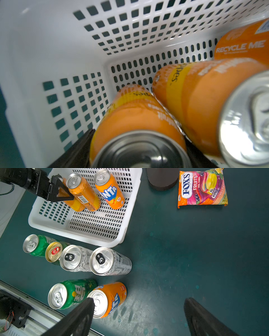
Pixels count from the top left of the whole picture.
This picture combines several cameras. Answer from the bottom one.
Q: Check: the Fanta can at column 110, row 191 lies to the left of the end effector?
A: yes
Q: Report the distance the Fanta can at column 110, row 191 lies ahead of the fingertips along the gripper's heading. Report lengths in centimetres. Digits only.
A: 28.1
